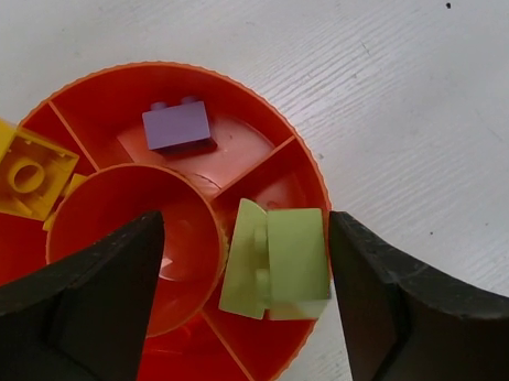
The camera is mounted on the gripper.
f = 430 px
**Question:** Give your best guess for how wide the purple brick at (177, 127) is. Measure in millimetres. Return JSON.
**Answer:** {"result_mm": 20}

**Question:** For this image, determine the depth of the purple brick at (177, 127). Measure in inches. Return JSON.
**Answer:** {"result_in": 8.3}

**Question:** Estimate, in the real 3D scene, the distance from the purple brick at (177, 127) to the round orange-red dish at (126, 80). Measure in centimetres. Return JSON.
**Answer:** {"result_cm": 3.5}

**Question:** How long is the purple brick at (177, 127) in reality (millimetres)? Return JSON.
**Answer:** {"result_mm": 31}

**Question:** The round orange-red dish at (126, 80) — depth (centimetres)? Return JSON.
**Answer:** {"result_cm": 18.7}

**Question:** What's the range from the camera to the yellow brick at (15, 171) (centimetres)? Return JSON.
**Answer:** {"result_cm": 16.4}

